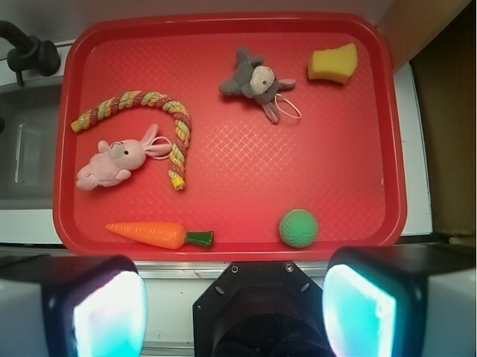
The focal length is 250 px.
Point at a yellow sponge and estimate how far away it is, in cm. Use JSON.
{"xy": [334, 62], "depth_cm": 28.1}
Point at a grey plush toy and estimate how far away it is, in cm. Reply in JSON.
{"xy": [254, 81], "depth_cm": 27.9}
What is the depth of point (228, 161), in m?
0.30
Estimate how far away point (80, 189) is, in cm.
30.1
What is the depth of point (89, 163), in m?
0.28
